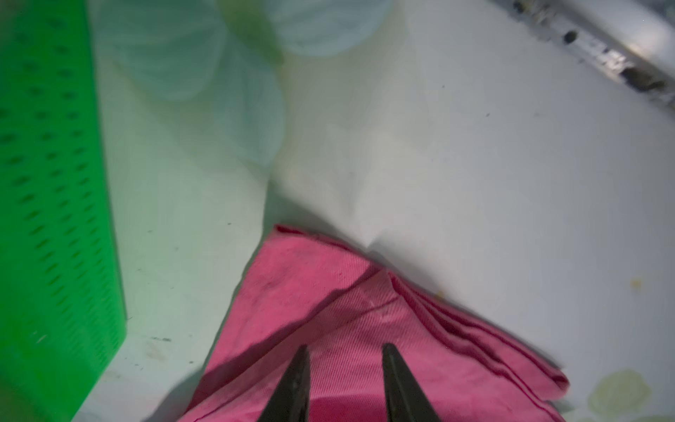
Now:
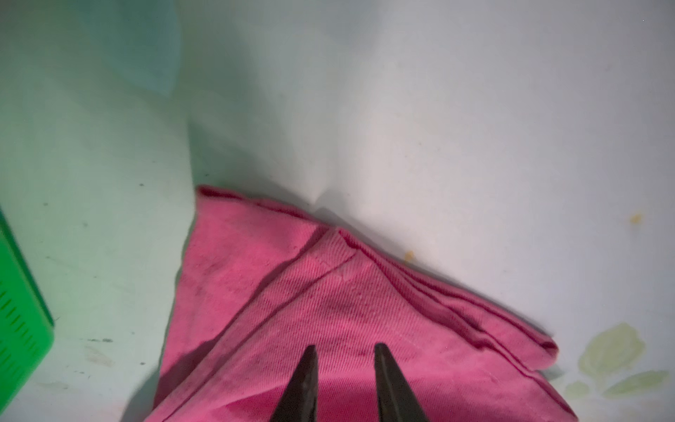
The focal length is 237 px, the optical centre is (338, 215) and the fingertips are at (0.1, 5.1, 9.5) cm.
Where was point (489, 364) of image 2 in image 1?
[506, 395]
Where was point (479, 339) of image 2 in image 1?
[497, 369]
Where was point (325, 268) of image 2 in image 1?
[371, 304]
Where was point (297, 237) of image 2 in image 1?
[347, 269]
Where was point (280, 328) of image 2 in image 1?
[323, 351]
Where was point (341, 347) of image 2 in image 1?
[376, 372]
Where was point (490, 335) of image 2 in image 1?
[506, 365]
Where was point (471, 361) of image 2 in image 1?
[489, 387]
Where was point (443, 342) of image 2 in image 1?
[467, 369]
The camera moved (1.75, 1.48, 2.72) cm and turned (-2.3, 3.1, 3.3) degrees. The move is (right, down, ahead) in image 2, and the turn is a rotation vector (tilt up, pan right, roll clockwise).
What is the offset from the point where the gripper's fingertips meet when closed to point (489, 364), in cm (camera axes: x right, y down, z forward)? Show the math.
Match in image 1: (506, 395)
Lens distortion: small
With the camera's turn undone = (506, 395) rotated by (2.3, -3.1, -3.3) degrees = (492, 366)
Parallax in x = 492 - 489 = 3 px, too small to triangulate
Depth by eye ≈ 14.3 cm
Right of the camera ≈ 9.2 cm
Down from the camera ≈ 8.4 cm
Offset = (right, down, depth) - fingertips = (9.2, 8.4, 14.3) - (0.1, 5.1, 9.5) = (9.1, 3.3, 4.8) cm
If I closed now, would that point be between the fingertips? no
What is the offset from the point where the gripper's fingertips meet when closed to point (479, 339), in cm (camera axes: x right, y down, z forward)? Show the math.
Match in image 1: (497, 369)
Lens distortion: small
With the camera's turn undone = (497, 369) rotated by (2.3, -3.1, -3.3) degrees = (483, 342)
Parallax in x = 483 - 479 = 4 px, too small to triangulate
Depth by eye ≈ 13.4 cm
Right of the camera ≈ 8.0 cm
Down from the camera ≈ 6.5 cm
Offset = (right, down, depth) - fingertips = (8.0, 6.5, 13.4) - (0.1, 5.1, 9.5) = (7.9, 1.4, 3.9) cm
If I closed now, would that point be between the fingertips? no
